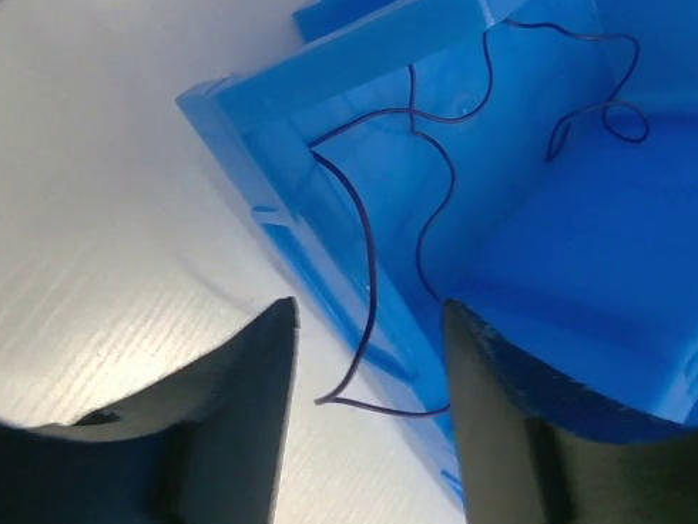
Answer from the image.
is the surface at (x=160, y=0) behind the surface at (x=197, y=473) depth-wise
(Y/N)
Answer: Y
Does the surface at (x=644, y=164) lie farther from the camera than the surface at (x=400, y=329)? (Y/N)
Answer: Y
From where this photo was taken, how far away is the surface at (x=386, y=228) (mm)?
Answer: The surface at (x=386, y=228) sits about 242 millimetres away.
Is the surface at (x=466, y=356) or the surface at (x=334, y=0) the nearer one?
Answer: It looks like the surface at (x=466, y=356) is nearer.
Find the real distance, not the image one, between the surface at (x=466, y=356) and the surface at (x=644, y=164). (Unit: mm)
Answer: approx 203 millimetres
Compute the norm of the vector from the surface at (x=334, y=0) to the surface at (x=386, y=228). (Unit: mm)
Answer: Roughly 100 millimetres.
